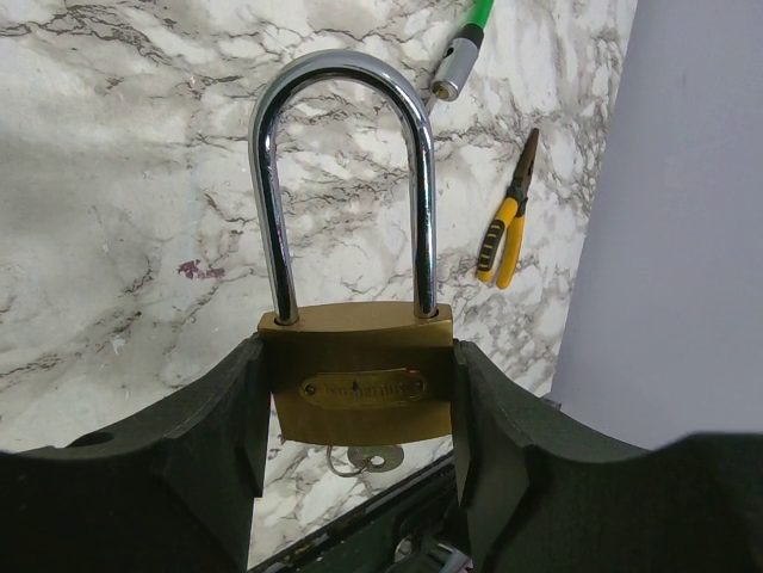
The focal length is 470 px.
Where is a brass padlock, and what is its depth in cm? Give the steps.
Pixel: (359, 370)
Edges: (341, 51), (360, 444)
Apparent size = √((360 - 341)² + (444 - 51)²) = 393 px
Physical size ≈ 11.2 cm
Distance from the camera = focal length × physical size / apparent size = 470 × 11.2 / 393 = 13.4 cm
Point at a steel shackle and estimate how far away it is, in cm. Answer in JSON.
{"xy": [332, 65], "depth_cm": 10.4}
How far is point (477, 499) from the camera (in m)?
0.103
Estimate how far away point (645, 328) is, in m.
0.645
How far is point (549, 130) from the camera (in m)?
0.500
